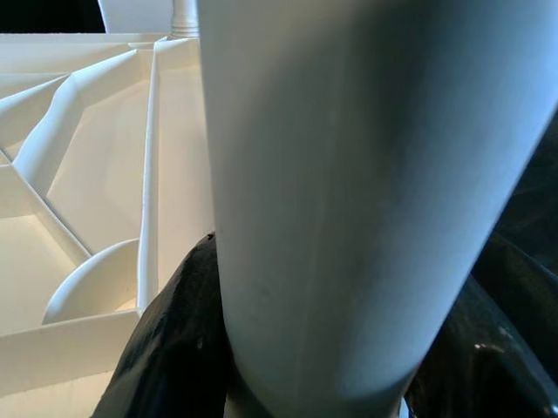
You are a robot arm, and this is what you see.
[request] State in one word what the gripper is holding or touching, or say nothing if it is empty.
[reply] Cylinder
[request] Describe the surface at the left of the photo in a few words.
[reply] A white tray-like surface with raised dividers
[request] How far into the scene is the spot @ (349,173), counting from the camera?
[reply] 1.9in
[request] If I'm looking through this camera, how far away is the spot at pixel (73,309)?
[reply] 4.6in
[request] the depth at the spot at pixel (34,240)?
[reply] 6.4in
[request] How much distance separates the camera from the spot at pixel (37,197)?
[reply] 7.0in
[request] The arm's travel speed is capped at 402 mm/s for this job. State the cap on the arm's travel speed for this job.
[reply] The arm's travel speed is capped at 402 mm/s.
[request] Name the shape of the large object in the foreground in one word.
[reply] Cylinder
